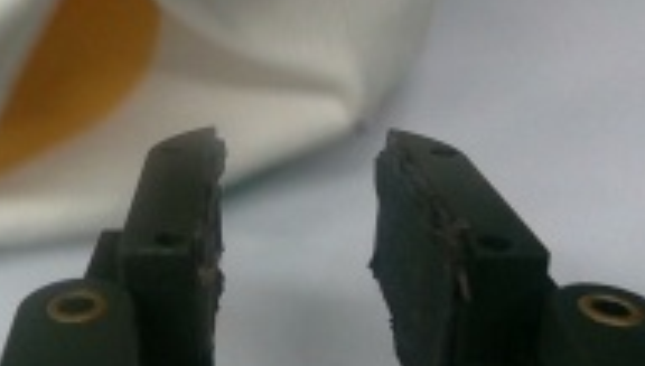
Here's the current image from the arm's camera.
**i need the depth for the spot at [475, 240]
No need to be exact.**
~78 mm

**What's the camera depth reading for the spot at [354, 75]? No need to be exact.**
~163 mm

**I want the one farther from the camera, the spot at [414, 102] or the spot at [132, 344].**
the spot at [414, 102]

